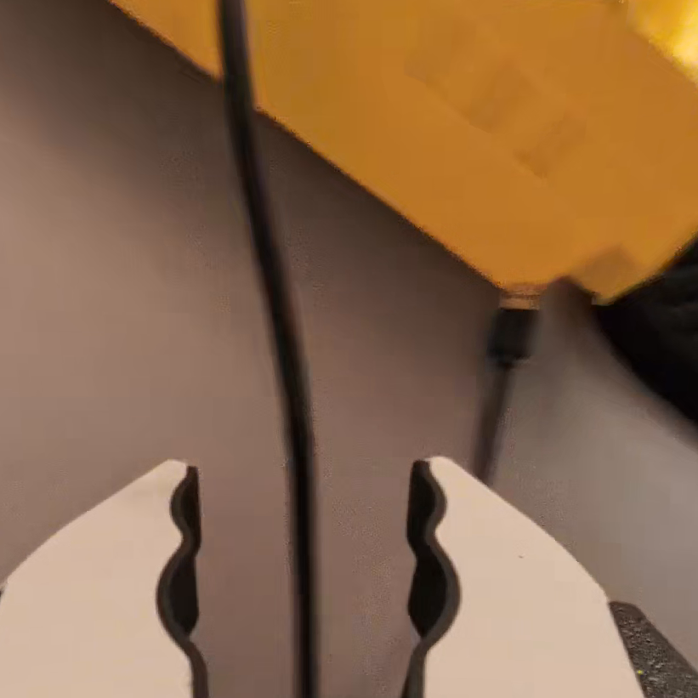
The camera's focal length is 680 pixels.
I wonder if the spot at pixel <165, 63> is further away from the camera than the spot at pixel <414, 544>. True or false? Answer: true
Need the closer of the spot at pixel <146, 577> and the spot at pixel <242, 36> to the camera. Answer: spot at pixel <146, 577>
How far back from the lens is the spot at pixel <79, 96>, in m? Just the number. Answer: 0.237
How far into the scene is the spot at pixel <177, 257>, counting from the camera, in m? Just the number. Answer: 0.228
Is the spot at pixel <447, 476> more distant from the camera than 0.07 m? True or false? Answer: true
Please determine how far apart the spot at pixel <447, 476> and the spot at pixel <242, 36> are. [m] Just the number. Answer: 0.091
